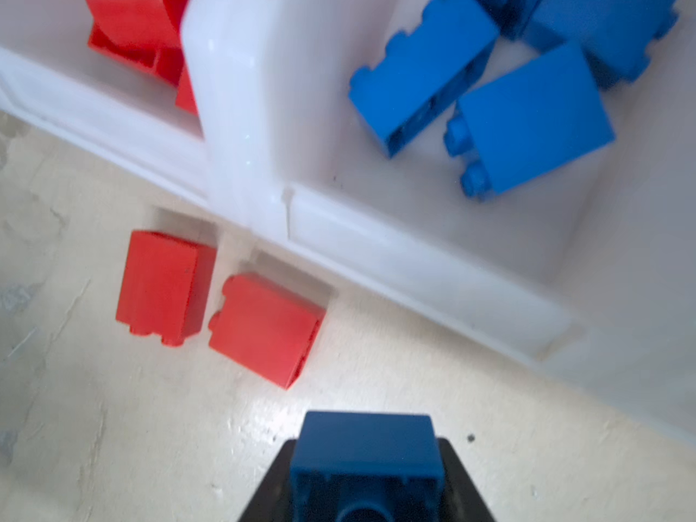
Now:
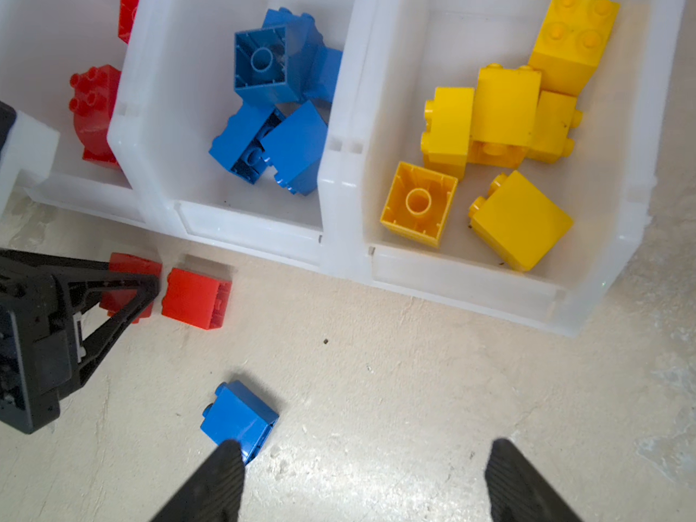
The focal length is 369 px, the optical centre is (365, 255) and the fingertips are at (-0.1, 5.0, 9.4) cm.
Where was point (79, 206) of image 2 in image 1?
[72, 133]
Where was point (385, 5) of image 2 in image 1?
out of view
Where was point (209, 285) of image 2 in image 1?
[298, 316]
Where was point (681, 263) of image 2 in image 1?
out of view
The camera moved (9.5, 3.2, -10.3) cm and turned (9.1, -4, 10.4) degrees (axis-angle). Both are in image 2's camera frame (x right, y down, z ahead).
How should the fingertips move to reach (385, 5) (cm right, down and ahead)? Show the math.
Match in image 1: out of view, so can't triangulate
Estimated depth ≈ 16.5 cm
Right of the camera ≈ 0.9 cm
Down from the camera ≈ -10.5 cm
From the fingertips = (right, down, depth) - fingertips = (0.9, -10.5, 16.5) - (-0.1, 5.0, 9.4) = (1.0, -15.5, 7.1) cm
Would the fingertips close on that exact spot? no
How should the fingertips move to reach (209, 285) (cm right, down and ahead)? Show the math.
Match in image 1: (298, 316)
Lens distortion: small
Without the rotation = (298, 316) rotated by (-9.1, 4, -10.4) degrees = (340, 387)
Shift in x = 340 - 209 = 131 px
Pixels from centre = 340 - 365 = -25 px
Depth = (focal length × move right - pixels from centre × move ahead) / shift = (369 × 9.5 - (-25) × (-10.3)) / 131 = (3505.5 - 257.5) / 131 = 3248 / 131 = 24.8 cm
Right of the camera ≈ -10.5 cm
Down from the camera ≈ 1.8 cm
From the fingertips = (right, down, depth) - fingertips = (-10.5, 1.8, 24.8) - (-0.1, 5.0, 9.4) = (-10.4, -3.2, 15.4) cm
Would the fingertips close on that exact spot? no
